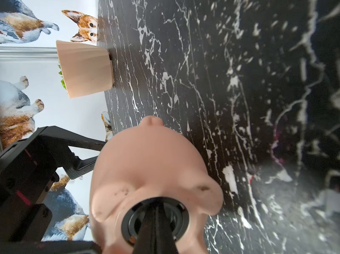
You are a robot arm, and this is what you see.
How far to the side of the end effector does the peach plant pot seen at (85, 68) lie?
=> 18.0 cm left
Would the tool's pointing direction hit within 2 cm of the pale pink piggy bank seen at (148, 158)? Return a boolean.
=> false
How distant is the black belly plug seen at (127, 221) from the gripper fingertips?
=> 2.2 cm
